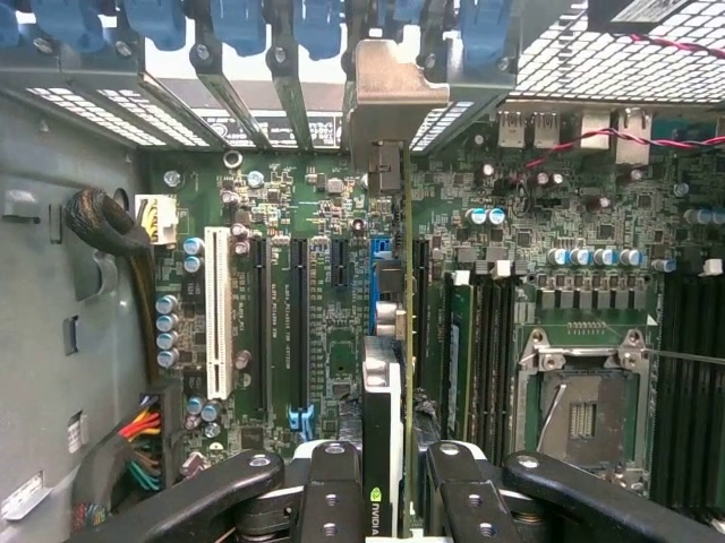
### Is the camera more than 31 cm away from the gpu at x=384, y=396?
No

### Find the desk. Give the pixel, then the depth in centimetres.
This image doesn't seem to have a desk in it.

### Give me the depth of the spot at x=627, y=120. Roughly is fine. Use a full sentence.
The camera is separated from the spot at x=627, y=120 by 21 cm.

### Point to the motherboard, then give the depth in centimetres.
x=330, y=226, 23 cm

